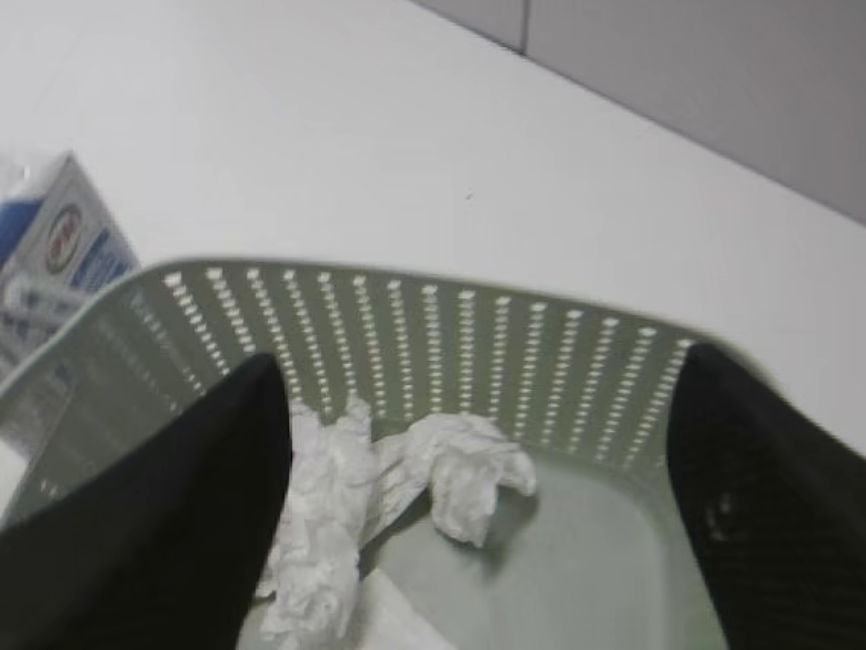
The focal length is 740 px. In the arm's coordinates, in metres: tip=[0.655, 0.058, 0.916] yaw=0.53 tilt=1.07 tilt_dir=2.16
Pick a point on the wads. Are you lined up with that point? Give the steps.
Wads: at (381, 506)
Going straight down, the gripper lands at: (532, 620)
Gap right in the picture ≈ -0.049 m
Gap up in the picture ≈ 0.036 m
Picture right, in the arm's axes = (cos(yaw), sin(yaw)) = (cos(0.53), sin(0.53)) = (0.863, 0.506)
Picture up, in the arm's axes = (-sin(yaw), cos(yaw)) = (-0.506, 0.863)
Move = gap right * picture right + gap up * picture up = -0.049 * (0.863, 0.506) + 0.036 * (-0.506, 0.863) = (-0.061, 0.006) m
New position = tip + move = (0.655, 0.058) + (-0.061, 0.006) = (0.594, 0.064) m
Length of the move = sqrt((-0.061)^2 + 0.006^2) = 0.061 m
Lined up (within 0.02 m)? 0.061 >= 0.02, so no
